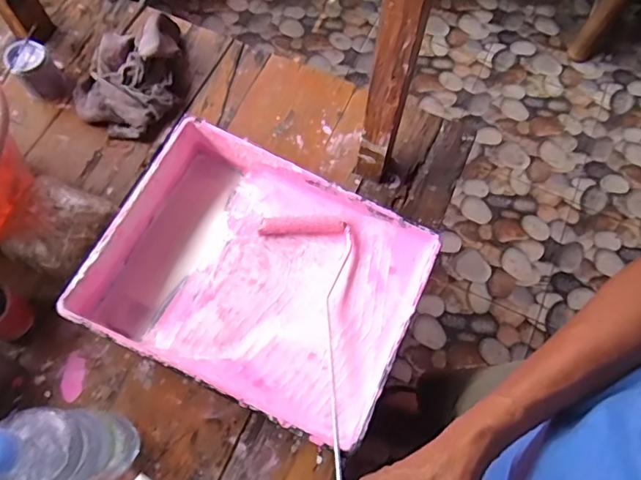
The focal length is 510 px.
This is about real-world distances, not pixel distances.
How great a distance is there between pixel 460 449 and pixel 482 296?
117.6 centimetres

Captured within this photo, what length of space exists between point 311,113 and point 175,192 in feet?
0.76

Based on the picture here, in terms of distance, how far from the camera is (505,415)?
33.7 centimetres

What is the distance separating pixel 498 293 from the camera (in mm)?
1453

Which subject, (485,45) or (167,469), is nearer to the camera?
(167,469)

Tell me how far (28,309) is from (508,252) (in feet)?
4.15

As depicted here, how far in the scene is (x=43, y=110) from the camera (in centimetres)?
76.6

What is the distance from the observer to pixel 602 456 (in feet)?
0.98

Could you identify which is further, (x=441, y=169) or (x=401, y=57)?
(x=441, y=169)

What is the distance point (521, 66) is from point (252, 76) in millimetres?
1339

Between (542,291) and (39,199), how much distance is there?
1.31 m

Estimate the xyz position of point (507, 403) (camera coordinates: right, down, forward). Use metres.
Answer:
(0.126, 0.111, 0.342)

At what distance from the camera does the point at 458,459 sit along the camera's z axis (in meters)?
0.33

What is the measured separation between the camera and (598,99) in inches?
68.21

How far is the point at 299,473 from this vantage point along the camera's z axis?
0.57 metres

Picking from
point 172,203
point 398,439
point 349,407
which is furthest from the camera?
point 398,439

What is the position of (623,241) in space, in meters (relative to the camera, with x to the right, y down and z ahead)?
(0.912, 0.006, 1.524)

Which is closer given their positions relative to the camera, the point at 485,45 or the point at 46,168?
the point at 46,168

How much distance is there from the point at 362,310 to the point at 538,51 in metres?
1.60

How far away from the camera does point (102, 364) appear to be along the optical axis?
607 millimetres

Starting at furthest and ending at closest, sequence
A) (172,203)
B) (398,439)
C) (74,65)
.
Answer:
(398,439) → (74,65) → (172,203)

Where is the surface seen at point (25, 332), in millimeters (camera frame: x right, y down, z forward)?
(-356, 112, 610)

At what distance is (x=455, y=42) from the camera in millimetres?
1802
